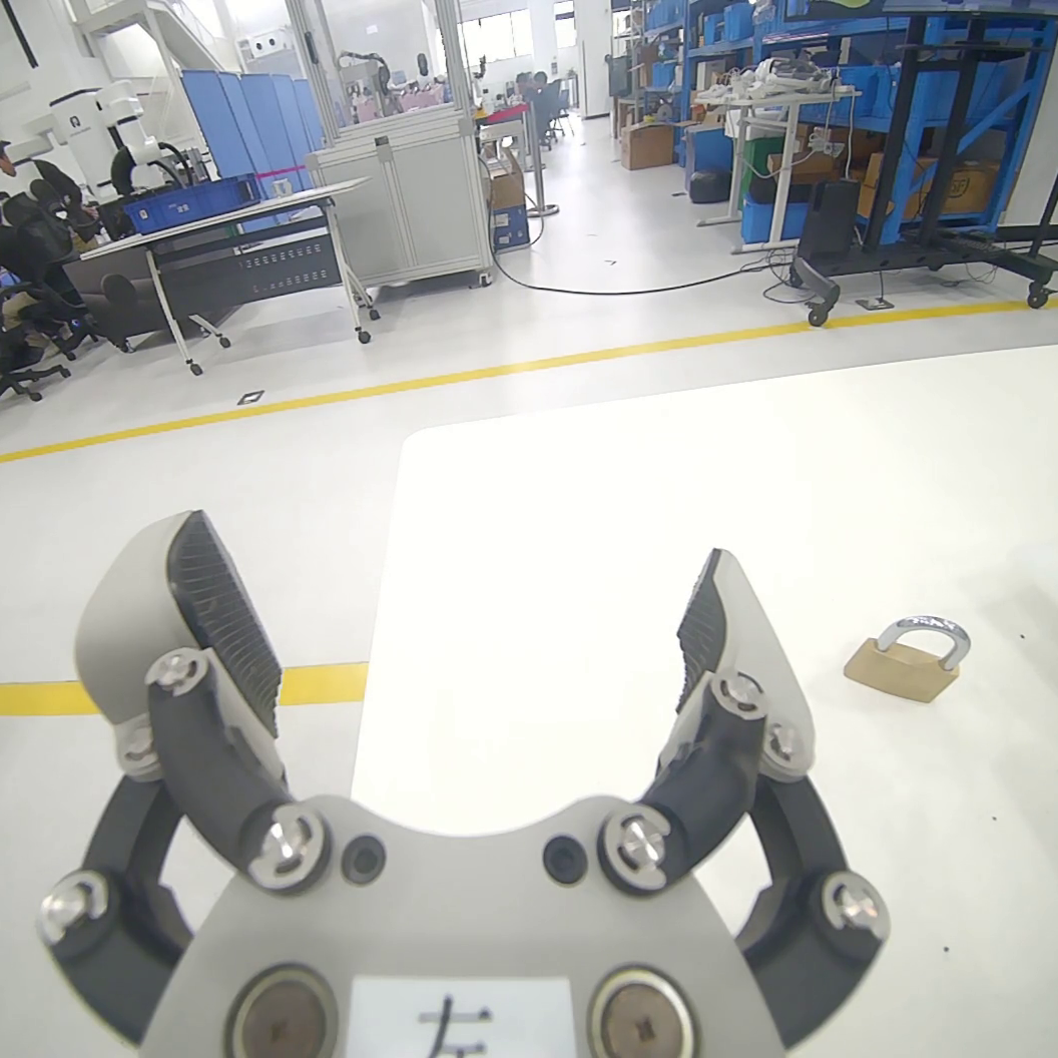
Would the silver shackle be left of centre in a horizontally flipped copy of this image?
yes
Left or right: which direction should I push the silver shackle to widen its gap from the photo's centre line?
right
